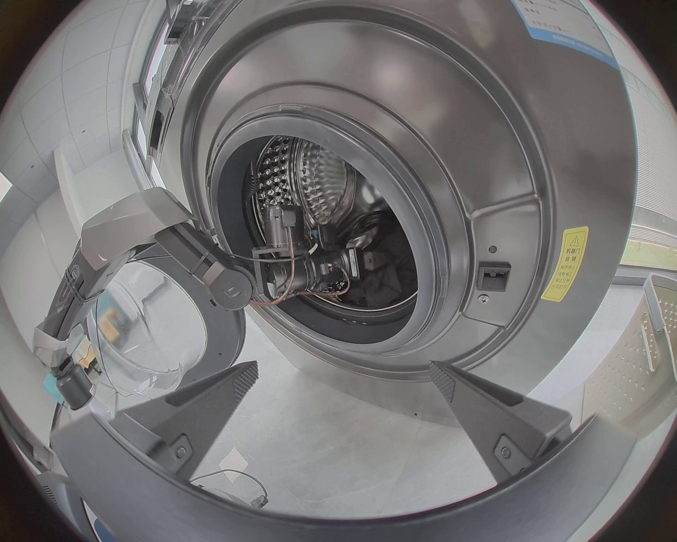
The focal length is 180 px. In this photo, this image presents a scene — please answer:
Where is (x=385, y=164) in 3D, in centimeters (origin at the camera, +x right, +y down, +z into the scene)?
(2.7, -6.3, 9.8)

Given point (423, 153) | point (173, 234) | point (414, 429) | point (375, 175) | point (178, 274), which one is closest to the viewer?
point (423, 153)

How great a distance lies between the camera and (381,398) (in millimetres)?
362

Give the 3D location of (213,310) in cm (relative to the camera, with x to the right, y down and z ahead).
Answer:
(-24.5, 7.8, 31.1)

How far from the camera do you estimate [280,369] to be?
0.631 metres

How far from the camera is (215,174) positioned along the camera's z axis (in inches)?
6.90

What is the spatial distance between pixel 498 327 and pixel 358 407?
0.477m

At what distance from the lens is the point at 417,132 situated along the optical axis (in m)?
0.078

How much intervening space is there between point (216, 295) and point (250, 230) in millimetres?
139

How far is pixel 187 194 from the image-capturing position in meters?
0.239

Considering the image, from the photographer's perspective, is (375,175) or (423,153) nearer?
(423,153)

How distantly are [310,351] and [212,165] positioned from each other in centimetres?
37.0

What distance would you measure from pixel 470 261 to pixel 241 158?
0.246 meters

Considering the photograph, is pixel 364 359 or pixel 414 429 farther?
pixel 414 429

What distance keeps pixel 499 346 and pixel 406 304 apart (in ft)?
0.455

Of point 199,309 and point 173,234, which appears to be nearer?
point 173,234

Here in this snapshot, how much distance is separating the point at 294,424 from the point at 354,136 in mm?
660

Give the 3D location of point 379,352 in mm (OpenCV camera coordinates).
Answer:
(56, 112, 236)

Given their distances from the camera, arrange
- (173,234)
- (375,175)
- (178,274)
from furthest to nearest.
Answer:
(178,274) > (173,234) > (375,175)

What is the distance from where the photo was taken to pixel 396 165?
9.5cm

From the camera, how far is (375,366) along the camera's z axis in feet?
0.907

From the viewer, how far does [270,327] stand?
408mm

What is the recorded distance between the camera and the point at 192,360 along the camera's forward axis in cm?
32.6
